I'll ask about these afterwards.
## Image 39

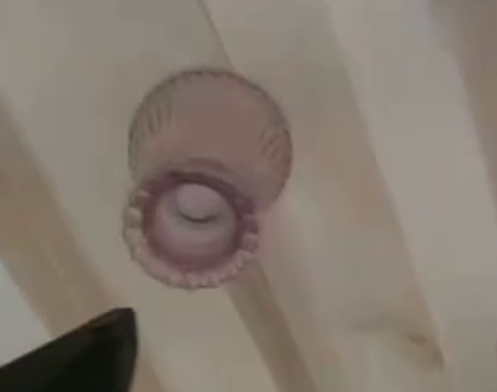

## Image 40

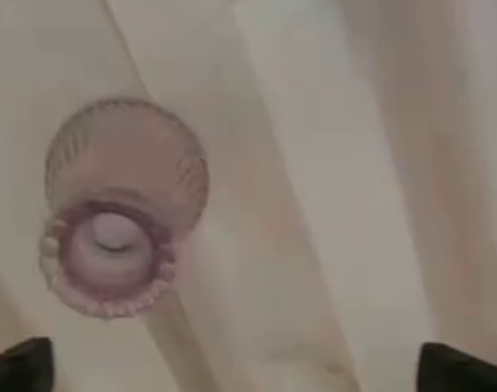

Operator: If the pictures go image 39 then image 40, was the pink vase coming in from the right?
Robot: yes
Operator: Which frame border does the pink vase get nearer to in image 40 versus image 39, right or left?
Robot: left
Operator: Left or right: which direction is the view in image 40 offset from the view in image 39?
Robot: right
